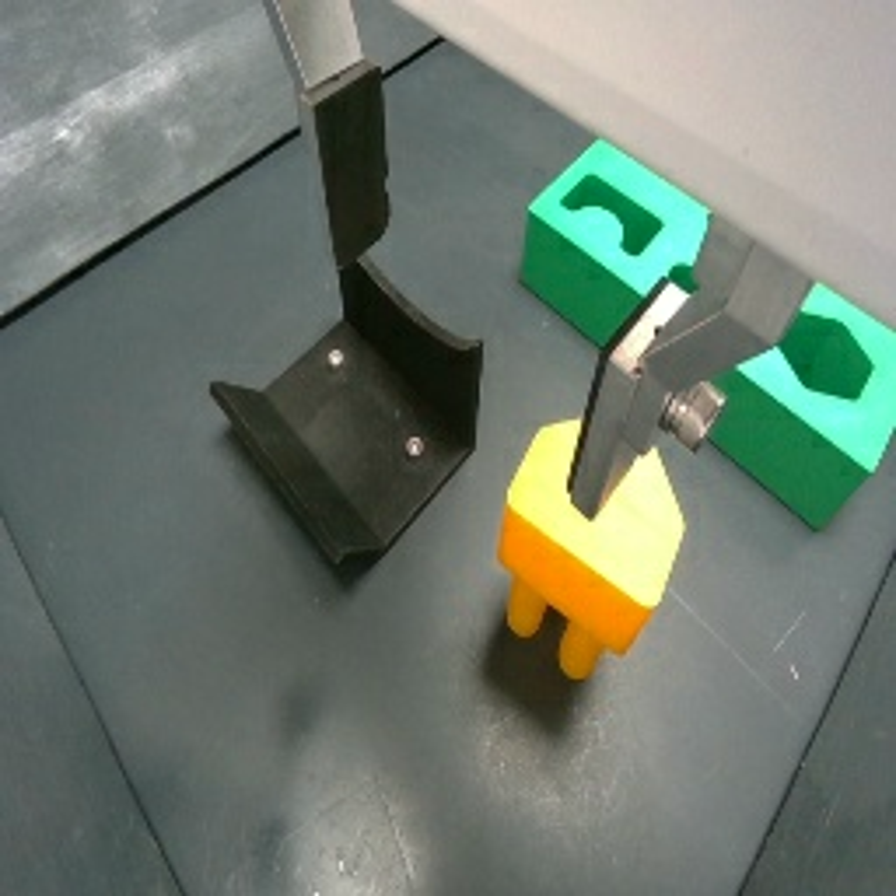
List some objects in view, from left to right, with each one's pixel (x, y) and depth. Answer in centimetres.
- green plastic block: [603, 232]; 35.7 cm
- green plastic block: [810, 418]; 29.3 cm

